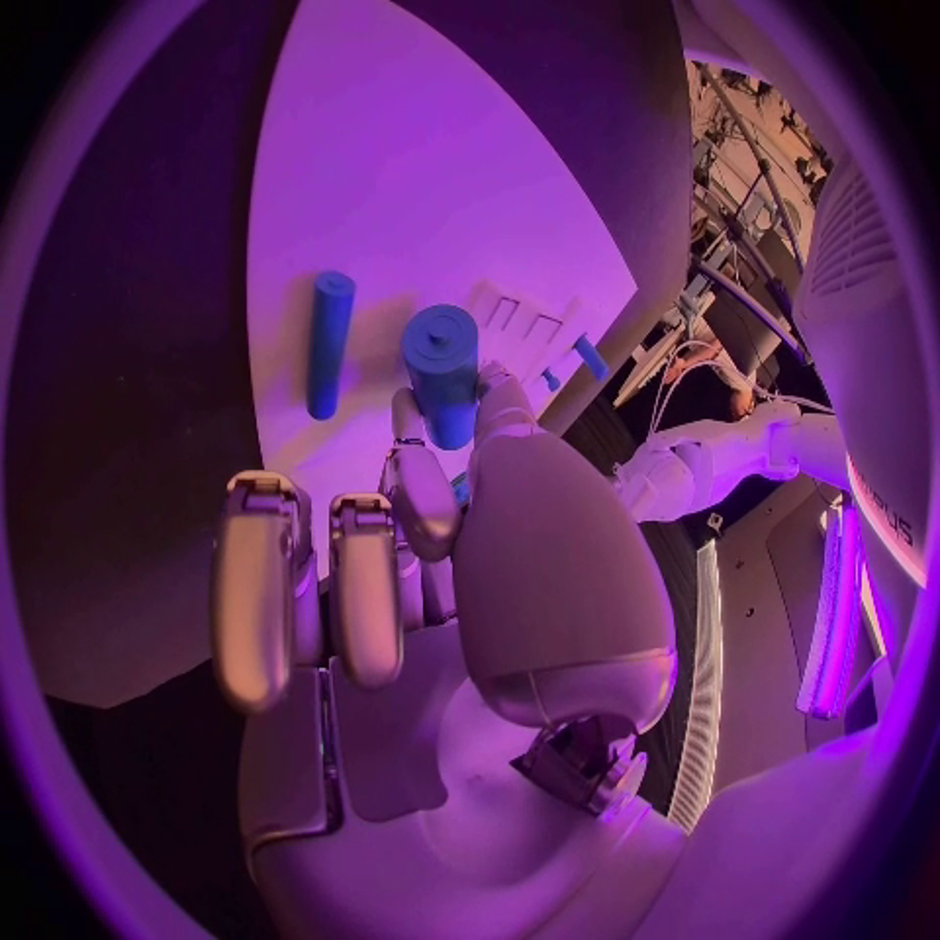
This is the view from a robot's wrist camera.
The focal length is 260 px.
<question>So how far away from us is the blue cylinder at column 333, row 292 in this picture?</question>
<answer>7.1 cm</answer>
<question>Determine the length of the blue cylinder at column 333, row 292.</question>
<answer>4.8 cm</answer>
